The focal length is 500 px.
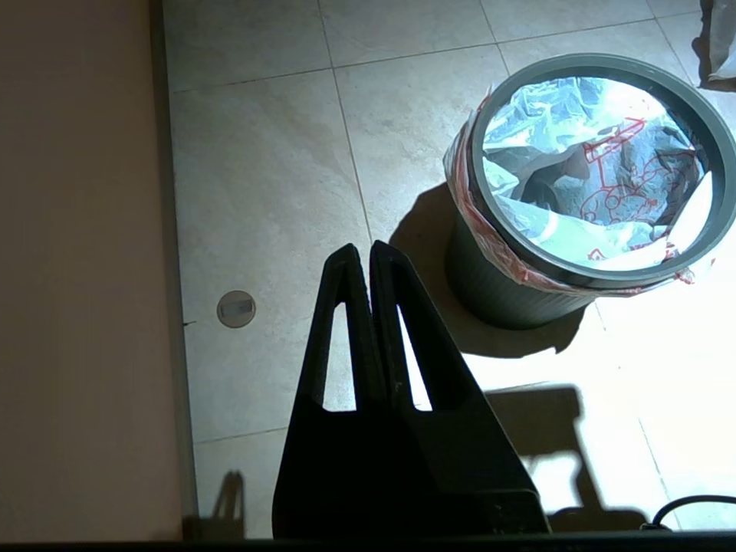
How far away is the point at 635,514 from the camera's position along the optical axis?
661mm

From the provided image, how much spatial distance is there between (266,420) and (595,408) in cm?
45.3

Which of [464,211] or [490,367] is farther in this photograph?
[490,367]

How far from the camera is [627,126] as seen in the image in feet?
1.82

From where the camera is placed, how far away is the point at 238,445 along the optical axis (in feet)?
2.18

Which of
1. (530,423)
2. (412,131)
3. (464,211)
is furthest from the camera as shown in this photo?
(412,131)

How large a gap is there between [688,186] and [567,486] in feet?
1.30

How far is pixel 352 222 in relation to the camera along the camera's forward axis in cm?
79.2

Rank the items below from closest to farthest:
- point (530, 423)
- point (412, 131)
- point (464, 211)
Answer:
point (464, 211), point (530, 423), point (412, 131)

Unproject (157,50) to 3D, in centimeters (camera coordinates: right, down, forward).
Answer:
(-38.1, -40.8, 86.9)

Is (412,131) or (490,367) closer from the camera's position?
(490,367)

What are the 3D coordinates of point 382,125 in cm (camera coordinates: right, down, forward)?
(2.2, -25.8, 86.2)

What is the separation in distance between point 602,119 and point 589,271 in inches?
7.25

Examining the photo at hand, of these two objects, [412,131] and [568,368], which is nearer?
[568,368]

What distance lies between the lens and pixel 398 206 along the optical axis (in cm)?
80.6

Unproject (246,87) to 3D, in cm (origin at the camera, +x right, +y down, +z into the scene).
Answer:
(-22.0, -34.1, 88.2)

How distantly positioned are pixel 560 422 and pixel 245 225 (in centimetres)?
54.3

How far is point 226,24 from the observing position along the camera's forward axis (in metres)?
0.94

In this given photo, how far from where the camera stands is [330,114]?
2.841ft

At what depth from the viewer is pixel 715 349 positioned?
2.448ft

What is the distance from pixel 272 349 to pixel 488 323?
1.041ft

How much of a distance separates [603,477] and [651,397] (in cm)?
13.3

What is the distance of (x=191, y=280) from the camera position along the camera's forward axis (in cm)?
74.7
